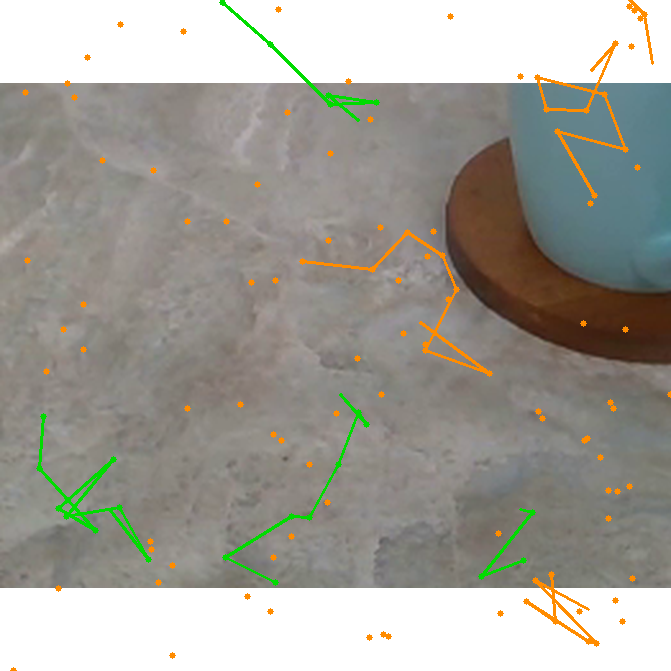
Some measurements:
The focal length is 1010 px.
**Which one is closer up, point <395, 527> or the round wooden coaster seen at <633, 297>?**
Point <395, 527>

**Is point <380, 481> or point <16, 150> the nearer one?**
Point <380, 481>

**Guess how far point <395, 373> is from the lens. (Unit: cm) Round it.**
28 centimetres

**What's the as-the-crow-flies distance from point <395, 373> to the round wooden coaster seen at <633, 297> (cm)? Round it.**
7 centimetres

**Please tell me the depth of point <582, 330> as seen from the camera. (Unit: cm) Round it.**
28 centimetres

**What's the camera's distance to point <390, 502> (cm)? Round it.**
25 centimetres

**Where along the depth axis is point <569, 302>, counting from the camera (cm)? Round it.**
28 centimetres

